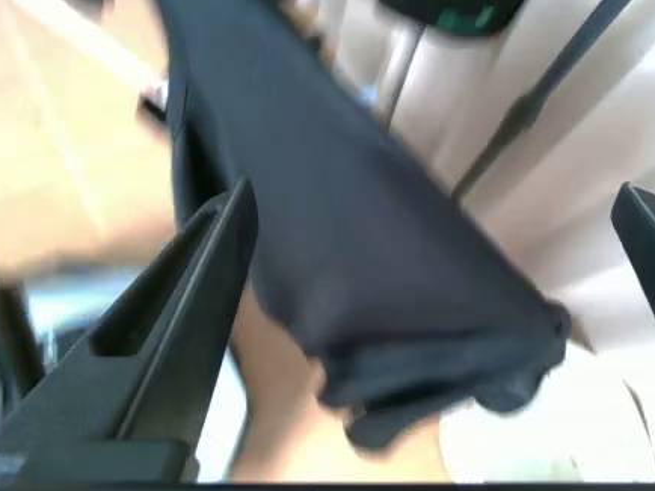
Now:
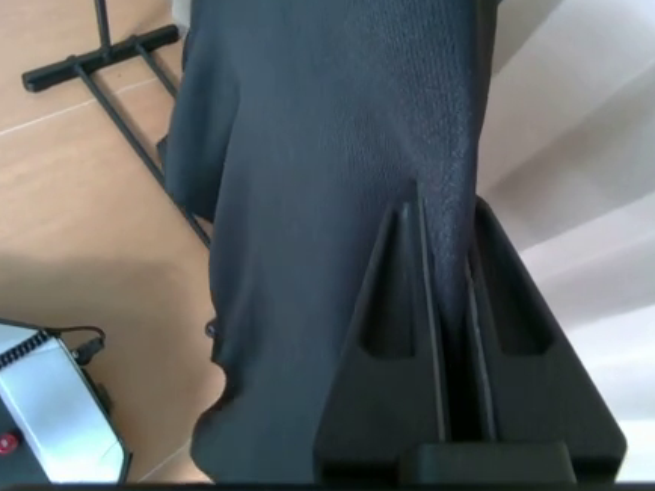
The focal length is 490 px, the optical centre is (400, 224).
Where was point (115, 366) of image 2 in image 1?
[245, 325]
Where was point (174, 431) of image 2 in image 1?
[288, 390]
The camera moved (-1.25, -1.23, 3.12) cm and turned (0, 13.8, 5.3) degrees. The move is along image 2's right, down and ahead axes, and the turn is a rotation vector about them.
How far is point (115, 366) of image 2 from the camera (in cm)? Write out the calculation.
In image 1: (245, 325)
Lens distortion: small
With the camera's turn undone = (245, 325) rotated by (0, -13.8, -5.3) degrees = (113, 358)
Disparity in y = 358 - 366 = -8 px, too small to triangulate
Estimated depth: about 101.9 cm
